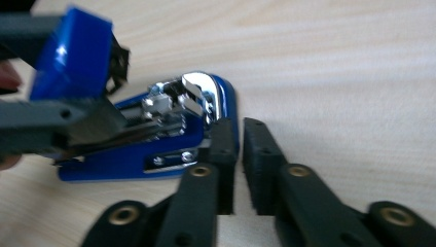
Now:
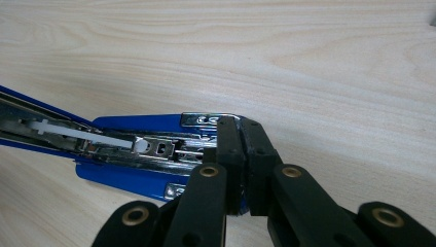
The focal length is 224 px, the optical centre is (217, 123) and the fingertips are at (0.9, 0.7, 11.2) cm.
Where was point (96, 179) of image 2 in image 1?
[80, 178]
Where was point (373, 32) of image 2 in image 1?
out of view
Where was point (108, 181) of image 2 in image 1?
[92, 177]
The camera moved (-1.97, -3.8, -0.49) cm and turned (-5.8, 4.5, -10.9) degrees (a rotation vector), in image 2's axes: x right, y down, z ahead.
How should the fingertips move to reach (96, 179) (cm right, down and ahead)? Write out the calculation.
Match in image 1: (80, 178)
Lens distortion: small
Corrected for the turn = (80, 178) rotated by (5.8, -4.5, 10.9) degrees = (51, 127)
Shift in y = 127 - 179 = -52 px
Pixels from centre = 127 - 123 = 4 px
Depth = (focal length * move down - pixels from centre * move ahead) / shift = (224 * (-3.8) - 4 * (-0.49)) / (-52) = (-851.2 - (-1.96)) / (-52) = -849.24 / (-52) = 16.3 cm
Right of the camera = (x - centre x) * depth / focal length = (96 - 217) * 16.3 / 224 = -8.8 cm
Down from the camera = (y - centre y) * depth / focal length = (179 - 123) * 16.3 / 224 = 4.1 cm
From the fingertips = (right, down, depth) - fingertips = (-8.8, 4.1, 16.3) - (0.9, 0.7, 11.2) = (-9.7, 3.4, 5.1) cm
If I closed now, would that point be between the fingertips? no
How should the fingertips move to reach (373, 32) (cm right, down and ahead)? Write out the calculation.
Match in image 1: out of view, so can't triangulate
Estimated depth ≈ 13.7 cm
Right of the camera = (x - centre x) * depth / focal length = (373 - 217) * 13.7 / 224 = 9.5 cm
Down from the camera = (y - centre y) * depth / focal length = (32 - 123) * 13.7 / 224 = -5.6 cm
From the fingertips = (right, down, depth) - fingertips = (9.5, -5.6, 13.7) - (0.9, 0.7, 11.2) = (8.6, -6.3, 2.5) cm
If I closed now, would that point be between the fingertips? no
